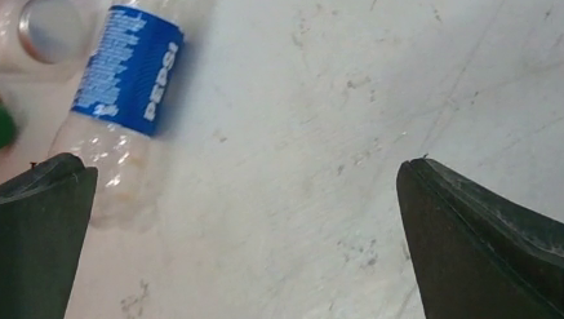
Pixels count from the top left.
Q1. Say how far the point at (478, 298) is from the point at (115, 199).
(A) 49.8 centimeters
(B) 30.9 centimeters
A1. (B)

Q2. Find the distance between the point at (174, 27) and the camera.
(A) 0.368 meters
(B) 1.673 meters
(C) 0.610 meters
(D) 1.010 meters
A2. (A)

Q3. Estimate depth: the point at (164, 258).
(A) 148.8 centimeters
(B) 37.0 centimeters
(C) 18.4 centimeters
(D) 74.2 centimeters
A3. (B)

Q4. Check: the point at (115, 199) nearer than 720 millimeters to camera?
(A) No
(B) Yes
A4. (B)

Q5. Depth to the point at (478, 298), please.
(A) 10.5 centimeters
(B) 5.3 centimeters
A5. (A)

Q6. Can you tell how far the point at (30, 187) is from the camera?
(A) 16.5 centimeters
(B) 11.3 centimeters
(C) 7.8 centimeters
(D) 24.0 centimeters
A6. (B)

